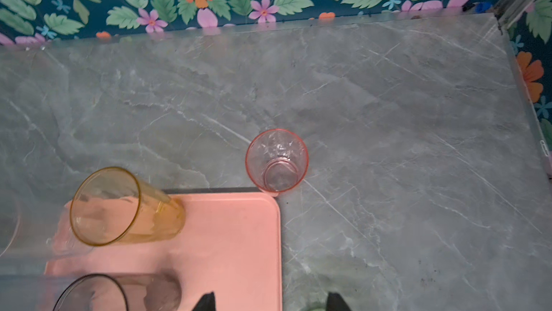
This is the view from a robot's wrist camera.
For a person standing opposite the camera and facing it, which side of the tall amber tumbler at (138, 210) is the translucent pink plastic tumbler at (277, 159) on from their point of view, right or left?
Left.
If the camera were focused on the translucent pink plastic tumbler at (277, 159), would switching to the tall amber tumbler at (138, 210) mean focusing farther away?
No.
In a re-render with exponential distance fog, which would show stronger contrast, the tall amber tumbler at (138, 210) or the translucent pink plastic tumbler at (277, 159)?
The tall amber tumbler.
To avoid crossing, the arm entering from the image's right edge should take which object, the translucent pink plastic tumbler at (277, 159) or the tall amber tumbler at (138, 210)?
The translucent pink plastic tumbler.
